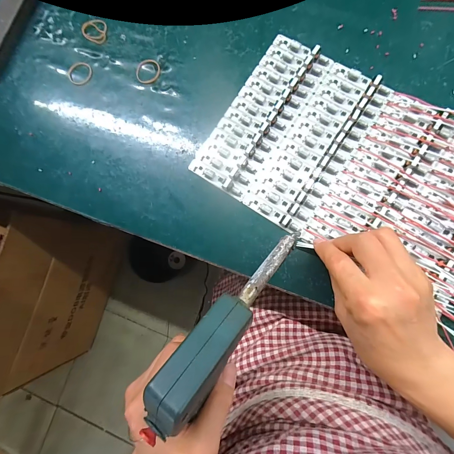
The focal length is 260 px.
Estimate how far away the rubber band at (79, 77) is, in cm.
33.9
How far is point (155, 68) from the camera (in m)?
0.323
